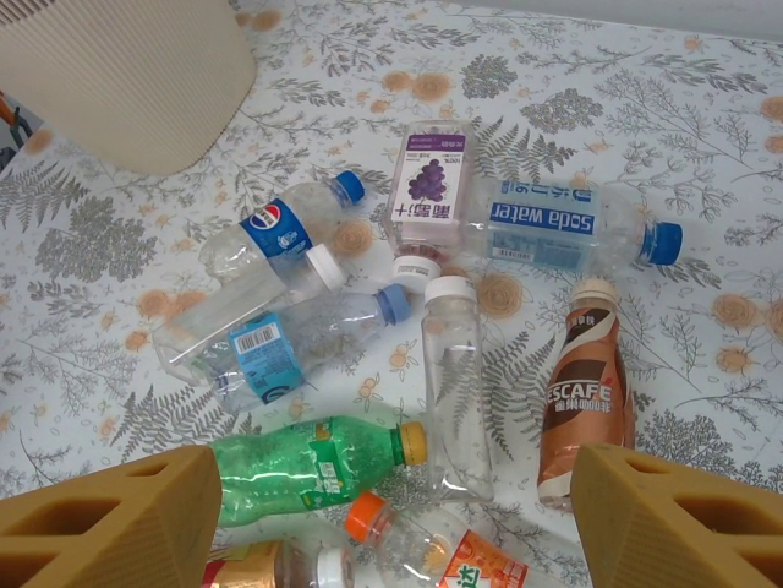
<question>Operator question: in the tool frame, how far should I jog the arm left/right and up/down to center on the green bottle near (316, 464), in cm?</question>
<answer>5.2 centimeters to the left, 17.4 centimeters down</answer>
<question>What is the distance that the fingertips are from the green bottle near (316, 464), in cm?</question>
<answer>24.8 centimeters</answer>
